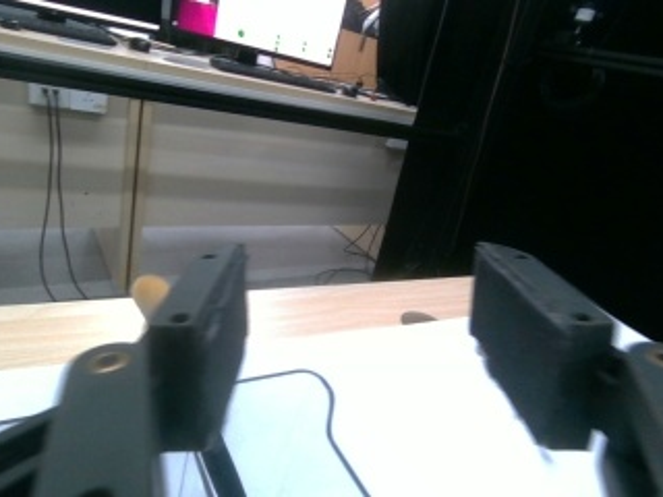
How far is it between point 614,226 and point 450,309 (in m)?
0.906

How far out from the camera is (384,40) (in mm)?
2085

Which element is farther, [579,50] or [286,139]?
[286,139]

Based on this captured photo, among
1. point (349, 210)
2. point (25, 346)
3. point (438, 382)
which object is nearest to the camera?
point (25, 346)

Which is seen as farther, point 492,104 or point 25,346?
point 492,104

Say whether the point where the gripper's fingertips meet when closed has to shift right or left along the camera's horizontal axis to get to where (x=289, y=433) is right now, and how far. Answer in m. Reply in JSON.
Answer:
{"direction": "left", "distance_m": 0.031}

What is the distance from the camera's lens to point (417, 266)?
155.0 cm

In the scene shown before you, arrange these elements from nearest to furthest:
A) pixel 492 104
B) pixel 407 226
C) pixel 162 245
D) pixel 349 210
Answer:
pixel 492 104 → pixel 407 226 → pixel 162 245 → pixel 349 210

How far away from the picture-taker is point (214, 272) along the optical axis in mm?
88

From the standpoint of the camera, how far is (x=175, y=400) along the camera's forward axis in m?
0.071

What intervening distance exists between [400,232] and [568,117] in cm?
58.1

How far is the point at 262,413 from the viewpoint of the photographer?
26.7 centimetres

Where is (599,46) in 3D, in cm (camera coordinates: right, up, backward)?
(70.1, 52.9, -118.8)

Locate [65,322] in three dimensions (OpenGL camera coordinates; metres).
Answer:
(-0.194, -0.054, -0.320)

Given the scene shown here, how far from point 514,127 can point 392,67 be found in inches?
33.09

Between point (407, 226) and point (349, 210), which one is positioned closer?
point (407, 226)

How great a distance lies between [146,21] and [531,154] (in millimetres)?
1291

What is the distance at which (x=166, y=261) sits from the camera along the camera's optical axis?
5.283 feet

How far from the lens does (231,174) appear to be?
4.877ft

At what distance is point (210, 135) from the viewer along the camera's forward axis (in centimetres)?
138.4

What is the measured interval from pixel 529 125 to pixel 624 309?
2.002ft

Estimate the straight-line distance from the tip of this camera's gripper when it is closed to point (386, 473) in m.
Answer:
0.185

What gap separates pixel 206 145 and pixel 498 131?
0.901 meters

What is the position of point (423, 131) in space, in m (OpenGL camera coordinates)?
(0.262, 0.334, -1.290)

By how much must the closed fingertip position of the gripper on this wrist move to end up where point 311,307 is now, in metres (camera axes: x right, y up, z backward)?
(-0.025, -0.049, -0.314)

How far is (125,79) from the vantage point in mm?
838

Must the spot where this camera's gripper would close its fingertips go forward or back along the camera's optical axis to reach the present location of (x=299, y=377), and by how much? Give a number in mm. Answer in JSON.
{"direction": "forward", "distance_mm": 192}
